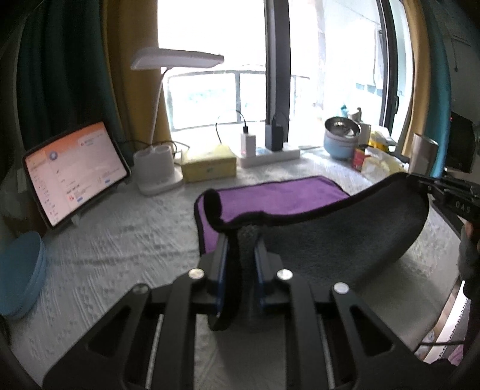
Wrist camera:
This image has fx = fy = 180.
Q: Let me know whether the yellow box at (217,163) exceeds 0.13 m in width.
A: No.
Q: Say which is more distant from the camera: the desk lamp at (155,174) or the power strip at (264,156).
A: The power strip.
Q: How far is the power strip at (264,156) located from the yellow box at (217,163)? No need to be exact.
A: 14 cm.
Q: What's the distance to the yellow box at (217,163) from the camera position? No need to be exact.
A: 39 cm.
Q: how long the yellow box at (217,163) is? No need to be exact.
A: 12 cm.
